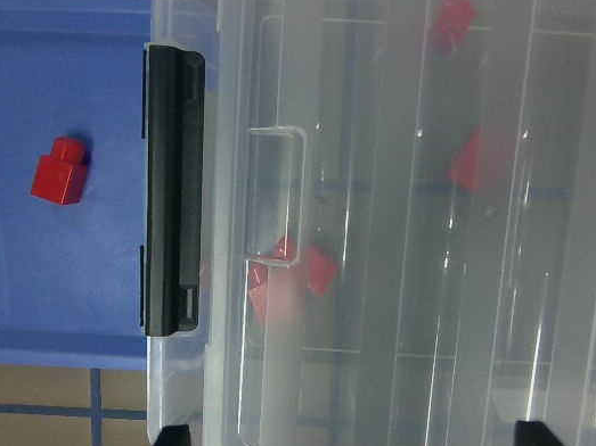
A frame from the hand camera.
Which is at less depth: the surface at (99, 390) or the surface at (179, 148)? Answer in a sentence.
That's the surface at (179, 148).
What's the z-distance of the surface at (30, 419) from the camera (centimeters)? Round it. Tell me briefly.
Close to 53 cm.
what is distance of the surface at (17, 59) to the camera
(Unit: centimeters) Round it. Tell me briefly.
Estimated at 49 cm.
